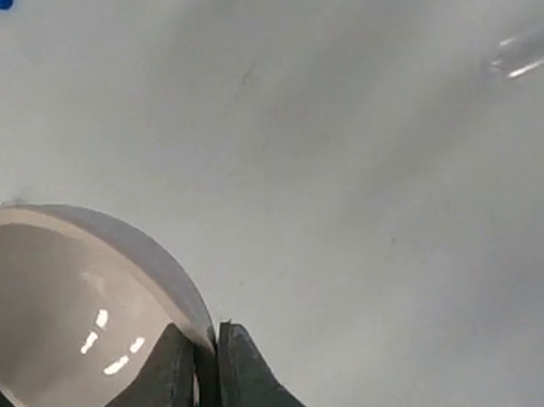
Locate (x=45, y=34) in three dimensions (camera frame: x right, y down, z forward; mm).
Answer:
(-119, -89, 375)

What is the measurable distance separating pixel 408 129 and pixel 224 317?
0.114m

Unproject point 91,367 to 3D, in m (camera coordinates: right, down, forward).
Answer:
(-0.041, 0.037, 0.160)

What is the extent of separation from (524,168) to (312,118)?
8.6 cm

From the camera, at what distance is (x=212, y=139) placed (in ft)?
1.072

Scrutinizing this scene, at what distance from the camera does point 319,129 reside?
30.2cm

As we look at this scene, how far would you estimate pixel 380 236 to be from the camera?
0.949 ft

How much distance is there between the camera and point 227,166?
32.3cm

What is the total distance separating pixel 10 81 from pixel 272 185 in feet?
0.564

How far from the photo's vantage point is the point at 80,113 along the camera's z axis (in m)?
0.364

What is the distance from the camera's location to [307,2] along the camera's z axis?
306 mm

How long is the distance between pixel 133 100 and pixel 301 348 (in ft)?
0.470

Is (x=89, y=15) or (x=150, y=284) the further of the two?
(x=89, y=15)

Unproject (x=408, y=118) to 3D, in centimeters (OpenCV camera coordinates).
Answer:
(5.2, -3.2, 28.5)

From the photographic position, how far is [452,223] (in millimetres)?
276

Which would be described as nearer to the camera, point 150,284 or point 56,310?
point 150,284

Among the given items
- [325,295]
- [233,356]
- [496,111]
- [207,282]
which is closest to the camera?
[233,356]

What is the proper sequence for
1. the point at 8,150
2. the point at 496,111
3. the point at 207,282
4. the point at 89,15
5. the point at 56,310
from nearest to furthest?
the point at 56,310 < the point at 496,111 < the point at 207,282 < the point at 89,15 < the point at 8,150

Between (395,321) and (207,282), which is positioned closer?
(395,321)

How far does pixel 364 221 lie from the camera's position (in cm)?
29.3

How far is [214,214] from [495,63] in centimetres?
13.2

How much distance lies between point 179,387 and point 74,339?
6.5cm

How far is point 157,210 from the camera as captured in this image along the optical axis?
1.116ft
